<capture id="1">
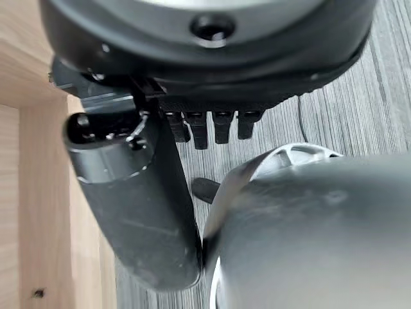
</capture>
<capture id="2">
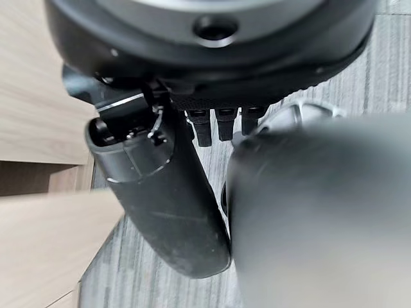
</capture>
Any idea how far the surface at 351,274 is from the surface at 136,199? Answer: Approx. 8.1 centimetres
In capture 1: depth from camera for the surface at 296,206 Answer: Approx. 8.3 centimetres
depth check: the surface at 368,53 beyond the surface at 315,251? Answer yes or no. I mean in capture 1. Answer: Yes
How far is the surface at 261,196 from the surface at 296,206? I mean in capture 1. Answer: Approx. 2.0 centimetres
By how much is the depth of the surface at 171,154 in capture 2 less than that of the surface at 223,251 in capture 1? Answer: 2.0 centimetres
